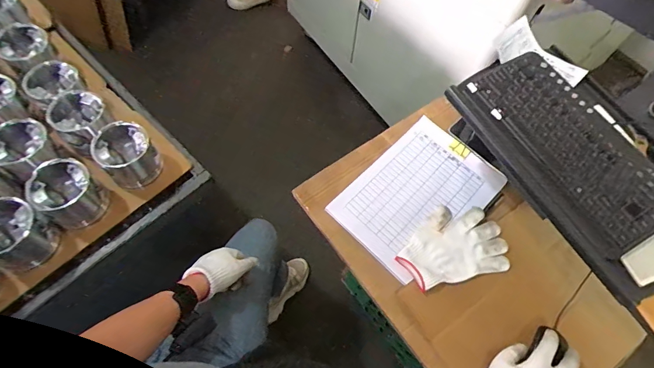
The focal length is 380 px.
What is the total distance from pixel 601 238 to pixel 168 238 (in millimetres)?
715

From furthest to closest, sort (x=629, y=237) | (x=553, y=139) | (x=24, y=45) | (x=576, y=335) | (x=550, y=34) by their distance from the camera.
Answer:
(x=550, y=34), (x=24, y=45), (x=576, y=335), (x=553, y=139), (x=629, y=237)

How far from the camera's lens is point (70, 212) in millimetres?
627

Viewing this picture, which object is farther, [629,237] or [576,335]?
[576,335]

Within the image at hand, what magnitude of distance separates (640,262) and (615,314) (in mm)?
201

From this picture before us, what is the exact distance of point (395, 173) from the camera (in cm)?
73.8

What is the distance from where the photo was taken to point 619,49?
1543mm

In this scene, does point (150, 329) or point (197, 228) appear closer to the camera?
point (150, 329)

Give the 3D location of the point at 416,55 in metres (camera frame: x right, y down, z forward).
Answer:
(0.299, -0.428, 1.260)

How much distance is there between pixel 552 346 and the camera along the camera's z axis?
0.566 metres

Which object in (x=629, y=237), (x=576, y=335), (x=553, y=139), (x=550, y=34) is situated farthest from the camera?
(x=550, y=34)

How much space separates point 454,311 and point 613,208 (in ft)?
0.922

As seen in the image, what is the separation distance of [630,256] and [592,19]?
1.032 meters

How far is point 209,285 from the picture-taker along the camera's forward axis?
62.5cm

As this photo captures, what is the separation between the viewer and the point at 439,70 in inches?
48.82

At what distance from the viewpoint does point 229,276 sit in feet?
2.117

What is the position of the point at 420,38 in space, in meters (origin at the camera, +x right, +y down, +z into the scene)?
(0.302, -0.472, 1.221)

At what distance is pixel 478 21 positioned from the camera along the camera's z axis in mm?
1096

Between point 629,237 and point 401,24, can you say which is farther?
point 401,24

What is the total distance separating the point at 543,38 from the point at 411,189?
2.709 feet

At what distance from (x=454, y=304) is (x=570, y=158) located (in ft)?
0.960

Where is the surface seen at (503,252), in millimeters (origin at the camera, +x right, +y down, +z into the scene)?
(313, 121, 668)

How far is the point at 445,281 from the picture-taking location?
0.640m
